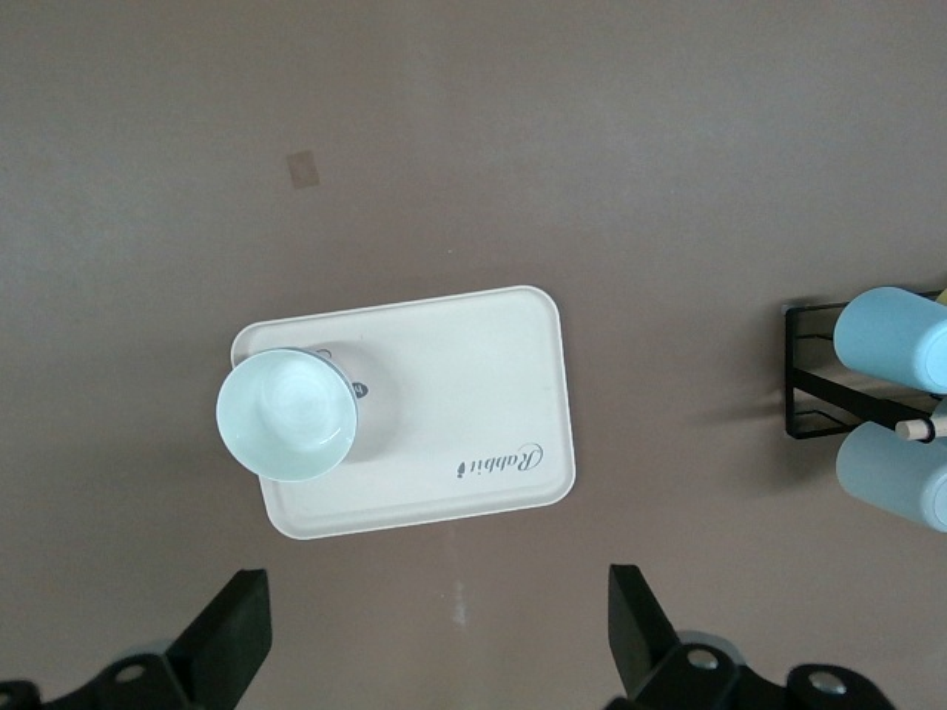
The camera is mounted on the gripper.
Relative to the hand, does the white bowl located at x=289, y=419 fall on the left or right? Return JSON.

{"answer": "left"}

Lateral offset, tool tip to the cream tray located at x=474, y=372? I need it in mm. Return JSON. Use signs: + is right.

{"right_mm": 6}

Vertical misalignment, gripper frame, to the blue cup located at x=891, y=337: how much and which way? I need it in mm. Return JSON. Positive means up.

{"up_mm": 57}

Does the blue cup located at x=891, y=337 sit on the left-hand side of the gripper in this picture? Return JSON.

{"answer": false}

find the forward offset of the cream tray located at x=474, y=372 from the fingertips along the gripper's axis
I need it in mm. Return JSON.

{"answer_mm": 386}

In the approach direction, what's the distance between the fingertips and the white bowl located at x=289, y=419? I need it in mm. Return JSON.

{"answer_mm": 367}

